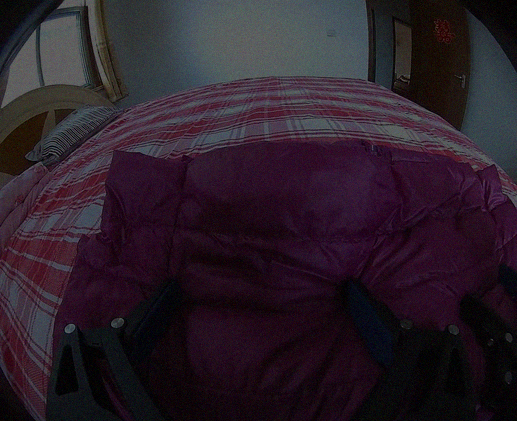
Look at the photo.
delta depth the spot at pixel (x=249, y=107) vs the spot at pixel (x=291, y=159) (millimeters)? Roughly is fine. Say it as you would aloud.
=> Two hundred ninety-seven millimetres
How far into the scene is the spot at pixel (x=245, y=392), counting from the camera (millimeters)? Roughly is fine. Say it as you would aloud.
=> Seventy-one millimetres
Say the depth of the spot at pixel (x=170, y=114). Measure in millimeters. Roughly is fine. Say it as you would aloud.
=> Four hundred ninety-three millimetres
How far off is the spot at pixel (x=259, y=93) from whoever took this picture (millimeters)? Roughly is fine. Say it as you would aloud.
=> Five hundred forty-two millimetres
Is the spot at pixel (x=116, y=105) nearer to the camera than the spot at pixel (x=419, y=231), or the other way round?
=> The spot at pixel (x=419, y=231)
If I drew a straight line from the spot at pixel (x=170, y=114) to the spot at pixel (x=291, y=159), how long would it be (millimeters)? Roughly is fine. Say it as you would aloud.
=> Five hundred fifty-nine millimetres
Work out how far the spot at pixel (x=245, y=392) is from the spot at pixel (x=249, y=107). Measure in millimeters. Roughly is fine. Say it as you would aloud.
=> Four hundred eighty-eight millimetres
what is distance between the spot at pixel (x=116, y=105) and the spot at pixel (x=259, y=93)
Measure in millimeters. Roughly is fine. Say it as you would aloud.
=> One thousand six hundred thirty-nine millimetres
